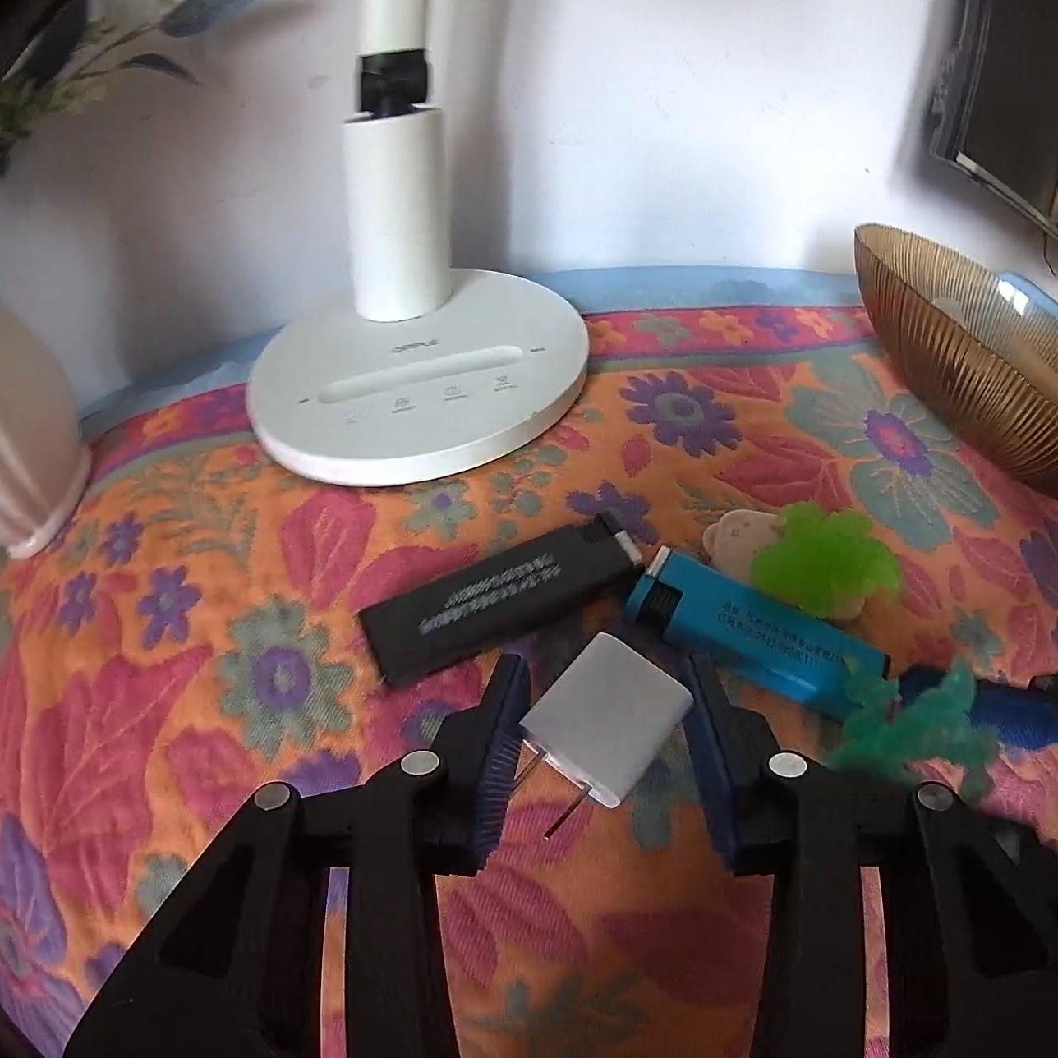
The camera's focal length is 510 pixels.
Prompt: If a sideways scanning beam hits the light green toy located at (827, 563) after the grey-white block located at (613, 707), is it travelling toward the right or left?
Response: Right

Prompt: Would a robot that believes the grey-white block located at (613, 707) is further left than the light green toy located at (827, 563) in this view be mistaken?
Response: No

